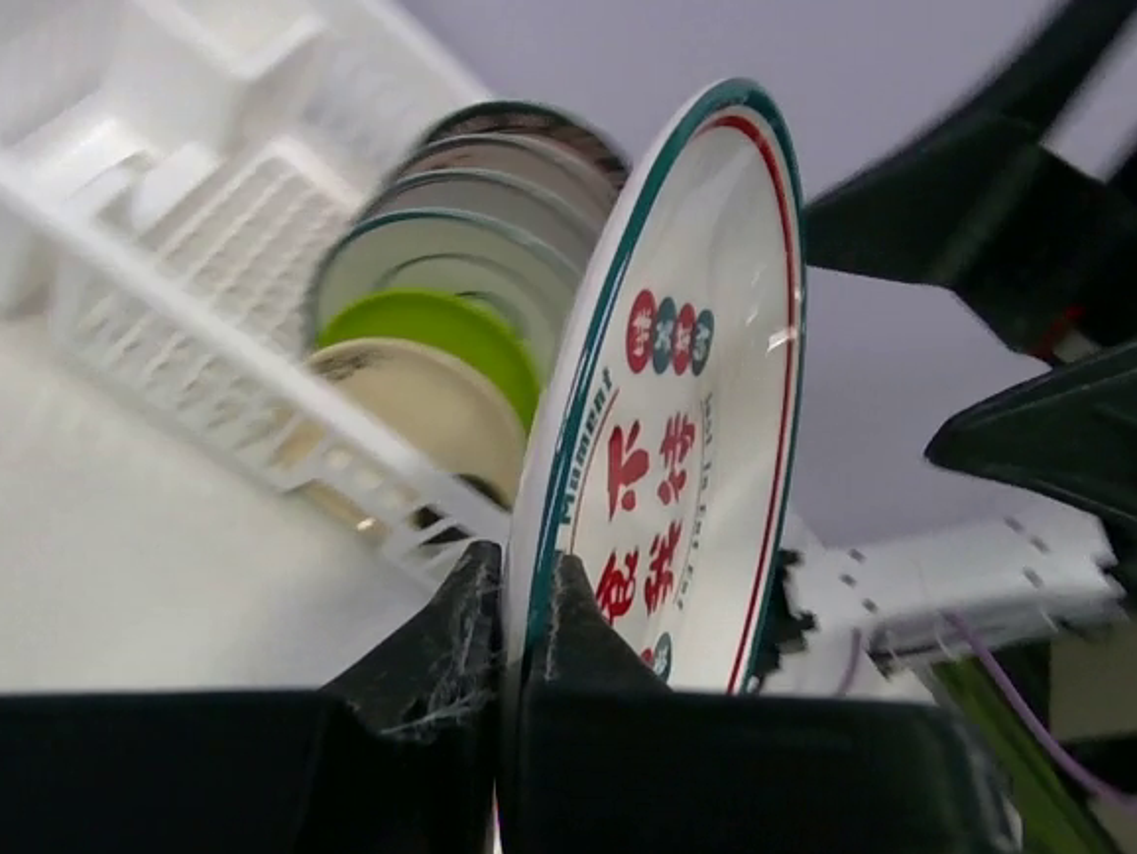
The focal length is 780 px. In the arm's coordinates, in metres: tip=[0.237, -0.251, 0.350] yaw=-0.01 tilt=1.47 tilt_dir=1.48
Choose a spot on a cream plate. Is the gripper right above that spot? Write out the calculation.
Cream plate: pixel (658, 467)
Where the gripper would land: (121, 795)
Error right in the image: about 0.045 m
Error up in the image: about 0.042 m
Image right, in the arm's axes = (cos(yaw), sin(yaw)) = (cos(-0.01), sin(-0.01)) = (1.000, -0.010)
Image up, in the arm's axes = (-sin(yaw), cos(yaw)) = (0.010, 1.000)
Move = error right * image right + error up * image up = 0.045 * (1.000, -0.010) + 0.042 * (0.010, 1.000) = (0.045, 0.042) m
Target = tip + move = (0.237, -0.251) + (0.045, 0.042) = (0.282, -0.209) m
Distance to move = sqrt(0.045^2 + 0.042^2) = 0.062 m
Lined up (within 0.02 m)? 0.062 >= 0.02, so no
